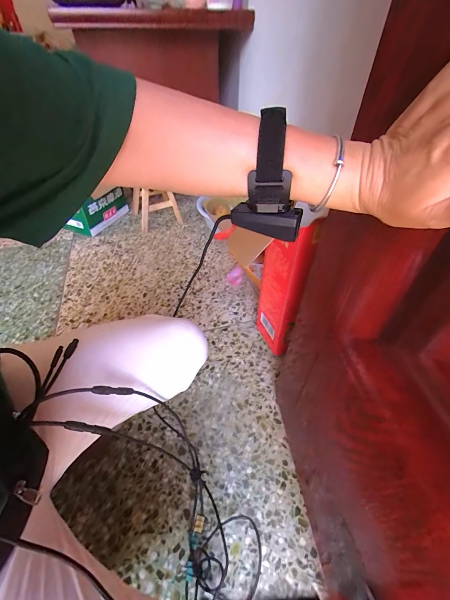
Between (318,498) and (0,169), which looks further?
(318,498)

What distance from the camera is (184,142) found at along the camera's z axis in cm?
22.0

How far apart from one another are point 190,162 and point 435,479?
33.8cm

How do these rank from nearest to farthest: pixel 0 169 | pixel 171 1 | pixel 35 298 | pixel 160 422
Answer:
pixel 0 169, pixel 160 422, pixel 35 298, pixel 171 1

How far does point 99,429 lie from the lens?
36.0 cm

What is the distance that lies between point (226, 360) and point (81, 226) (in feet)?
3.08

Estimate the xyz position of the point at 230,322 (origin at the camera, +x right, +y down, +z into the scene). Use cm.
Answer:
(1.9, 7.5, 93.3)

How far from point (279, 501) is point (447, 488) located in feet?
1.51

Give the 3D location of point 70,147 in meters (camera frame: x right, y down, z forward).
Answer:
(-0.122, -0.120, 0.217)

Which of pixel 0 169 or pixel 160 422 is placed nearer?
pixel 0 169

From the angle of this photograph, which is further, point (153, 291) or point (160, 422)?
point (153, 291)

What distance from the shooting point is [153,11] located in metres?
1.24

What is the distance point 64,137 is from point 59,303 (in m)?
0.92

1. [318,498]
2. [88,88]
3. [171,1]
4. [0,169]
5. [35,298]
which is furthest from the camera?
[171,1]

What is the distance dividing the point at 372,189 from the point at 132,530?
0.71 meters

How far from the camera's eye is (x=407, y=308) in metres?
0.25

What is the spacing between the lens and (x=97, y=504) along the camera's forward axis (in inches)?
23.14

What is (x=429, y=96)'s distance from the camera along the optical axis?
0.18 meters

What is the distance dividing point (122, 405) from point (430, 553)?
0.39m

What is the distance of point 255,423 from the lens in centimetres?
70.6

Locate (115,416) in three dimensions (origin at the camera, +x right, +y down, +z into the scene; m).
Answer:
(-0.172, 0.183, 0.436)

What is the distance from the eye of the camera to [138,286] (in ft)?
3.50

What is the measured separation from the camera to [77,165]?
0.23 meters
